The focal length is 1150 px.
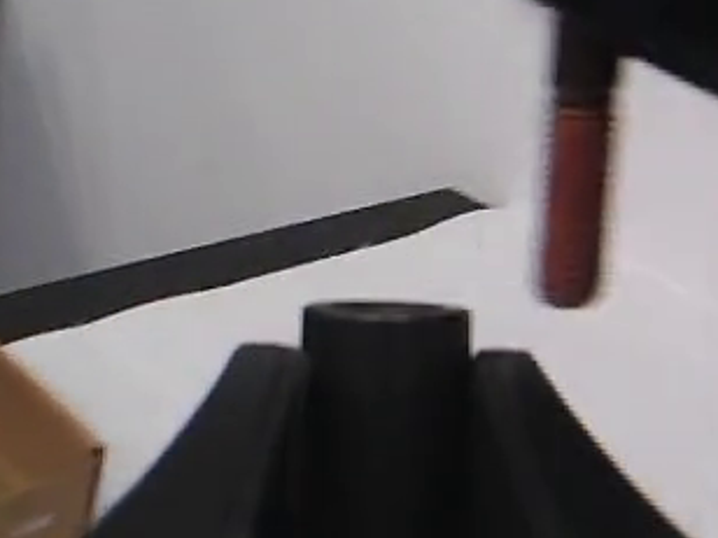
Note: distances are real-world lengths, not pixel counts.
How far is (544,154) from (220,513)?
0.236 feet

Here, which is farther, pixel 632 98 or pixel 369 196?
pixel 369 196

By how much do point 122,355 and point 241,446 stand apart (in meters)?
0.545

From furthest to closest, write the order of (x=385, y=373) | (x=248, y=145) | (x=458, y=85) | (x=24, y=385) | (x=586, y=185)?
(x=248, y=145) → (x=458, y=85) → (x=24, y=385) → (x=586, y=185) → (x=385, y=373)

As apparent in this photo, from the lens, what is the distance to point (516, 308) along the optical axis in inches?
29.48

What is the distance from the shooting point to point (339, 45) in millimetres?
1012

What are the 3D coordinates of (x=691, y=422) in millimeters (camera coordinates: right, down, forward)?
(183, 84, 650)

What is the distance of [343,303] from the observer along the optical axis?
0.118 m

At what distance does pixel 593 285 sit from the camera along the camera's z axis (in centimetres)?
14.5

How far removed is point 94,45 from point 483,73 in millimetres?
553

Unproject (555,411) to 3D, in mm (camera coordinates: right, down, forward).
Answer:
(17, 12, 104)

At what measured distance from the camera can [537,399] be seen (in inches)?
4.13

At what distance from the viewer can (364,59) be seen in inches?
39.17

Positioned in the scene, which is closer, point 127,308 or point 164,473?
point 164,473

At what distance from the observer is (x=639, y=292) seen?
2.622ft

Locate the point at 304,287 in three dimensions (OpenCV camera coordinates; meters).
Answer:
(-0.035, 0.011, 0.732)

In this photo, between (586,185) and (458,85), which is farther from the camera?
(458,85)

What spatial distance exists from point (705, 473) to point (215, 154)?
2.234 feet

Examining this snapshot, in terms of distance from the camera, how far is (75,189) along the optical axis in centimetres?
135.8

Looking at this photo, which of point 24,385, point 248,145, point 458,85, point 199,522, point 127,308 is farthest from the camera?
point 248,145

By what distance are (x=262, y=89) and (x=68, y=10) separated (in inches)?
13.37

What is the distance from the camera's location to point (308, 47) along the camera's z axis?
1040 millimetres

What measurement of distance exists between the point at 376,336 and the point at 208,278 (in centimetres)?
62.0
